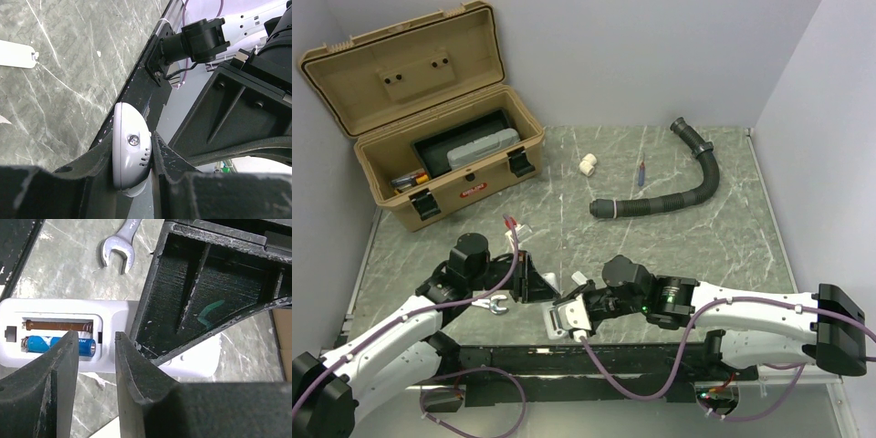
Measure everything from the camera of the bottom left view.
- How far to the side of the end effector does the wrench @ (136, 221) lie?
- Right by 4.5 centimetres
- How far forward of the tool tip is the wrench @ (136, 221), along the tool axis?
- 24.6 centimetres
